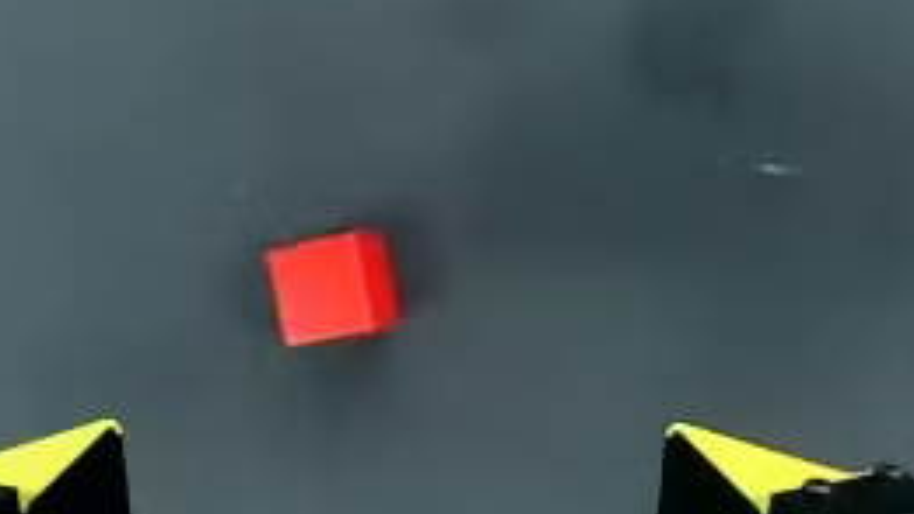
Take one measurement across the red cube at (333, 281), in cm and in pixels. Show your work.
Physical size: about 3.2 cm
Endpoints: (325, 237), (345, 340)
Size in pixels = sqrt((345 - 325)^2 + (340 - 237)^2) = 105 px
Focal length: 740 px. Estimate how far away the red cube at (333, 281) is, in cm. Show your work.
Distance = focal length * physical size / size in pixels = 740 * 3.2 / 105 = 22.6 cm
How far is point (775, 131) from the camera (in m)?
0.213
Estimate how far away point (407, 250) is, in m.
0.244
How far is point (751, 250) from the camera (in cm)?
21.1
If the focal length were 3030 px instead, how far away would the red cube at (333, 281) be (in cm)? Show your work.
Distance = focal length * physical size / size in pixels = 3030 * 3.2 / 105 = 92.3 cm
